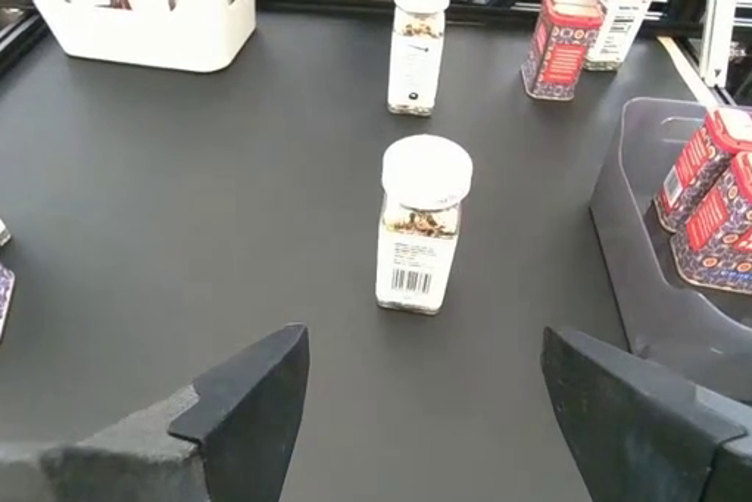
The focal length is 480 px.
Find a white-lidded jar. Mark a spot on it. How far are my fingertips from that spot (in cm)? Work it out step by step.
Where the fingertips would meet: pixel (424, 353), depth ≈ 11.0 cm
White-lidded jar: pixel (420, 223), depth ≈ 24.5 cm
Forward = object depth − fingertip depth = 24.5 − 11.0 = 13.5 cm
Right of the fingertips ≈ 1.0 cm
Down from the fingertips ≈ -4.3 cm
Distance = √(forward² + right² + down²) = √(13.5² + 1.0² + (-4.3)²) = 14.2 cm
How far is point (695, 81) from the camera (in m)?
0.51
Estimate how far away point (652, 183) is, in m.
0.38
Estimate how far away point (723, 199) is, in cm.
30.1
